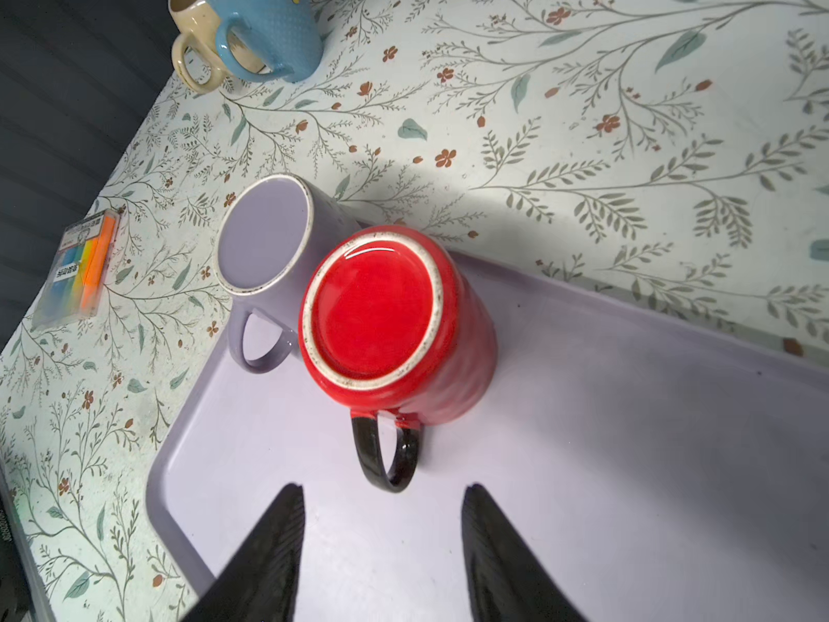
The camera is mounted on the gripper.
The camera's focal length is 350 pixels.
As seen in the picture, which way should the gripper move horizontally to close the gap between itself and the blue mug?
Left.
With the lilac tray at pixel (686, 465) as reference, answer right or left: where is the blue mug in the image?
Left.
In the displayed image, does the lilac tray at pixel (686, 465) lie down or up relative to the blue mug?
Down.
compared to the blue mug, is the lilac tray at pixel (686, 465) closer to or farther from the camera?
Closer.
